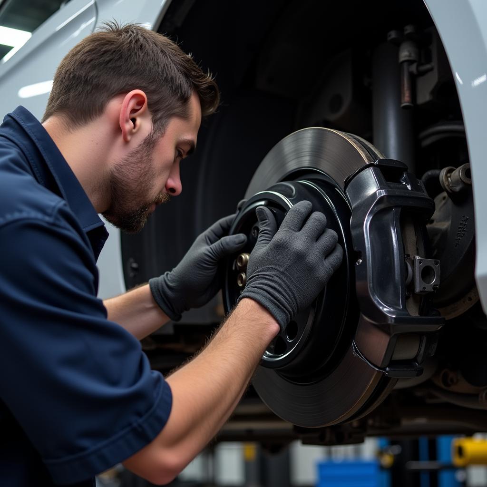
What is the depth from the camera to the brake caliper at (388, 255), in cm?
79.7
